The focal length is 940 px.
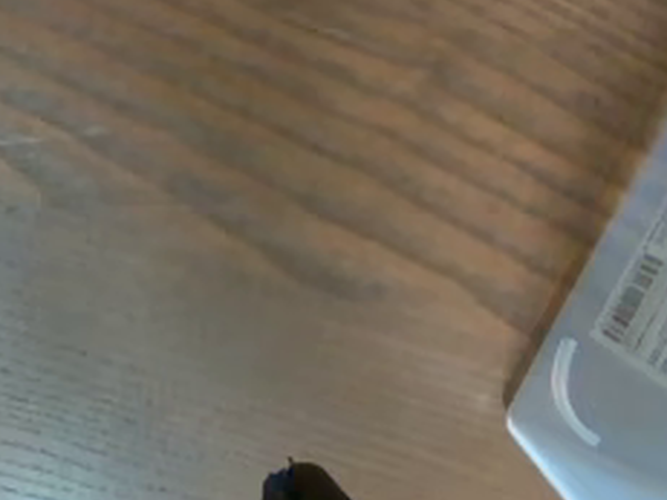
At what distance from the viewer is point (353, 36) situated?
10.69 inches

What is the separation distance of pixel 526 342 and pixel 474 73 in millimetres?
89

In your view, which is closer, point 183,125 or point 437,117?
point 183,125

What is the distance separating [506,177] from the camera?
300mm

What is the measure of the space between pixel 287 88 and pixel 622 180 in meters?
0.112

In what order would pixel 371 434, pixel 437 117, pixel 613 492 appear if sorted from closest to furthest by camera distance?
pixel 613 492 → pixel 437 117 → pixel 371 434

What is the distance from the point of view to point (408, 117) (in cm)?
28.4

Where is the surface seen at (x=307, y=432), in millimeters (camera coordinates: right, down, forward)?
(-10, 57, 303)

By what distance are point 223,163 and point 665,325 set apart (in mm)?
124

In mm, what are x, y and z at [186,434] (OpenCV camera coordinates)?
(-46, 57, 290)

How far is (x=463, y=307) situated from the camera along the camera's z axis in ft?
1.010

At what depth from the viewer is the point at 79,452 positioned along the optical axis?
0.281m

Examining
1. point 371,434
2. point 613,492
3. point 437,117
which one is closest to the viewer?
point 613,492

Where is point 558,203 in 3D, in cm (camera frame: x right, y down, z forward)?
(6.7, -1.5, 30.8)

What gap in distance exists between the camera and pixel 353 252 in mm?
291

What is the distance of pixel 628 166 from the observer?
0.312 m

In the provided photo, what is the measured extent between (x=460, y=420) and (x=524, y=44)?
12.0cm

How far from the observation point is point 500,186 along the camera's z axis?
30.0cm

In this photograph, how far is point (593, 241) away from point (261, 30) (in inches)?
5.00

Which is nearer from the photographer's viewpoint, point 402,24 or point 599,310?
point 402,24

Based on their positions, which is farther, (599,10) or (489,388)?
(489,388)

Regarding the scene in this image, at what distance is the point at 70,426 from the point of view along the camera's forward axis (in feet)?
0.910
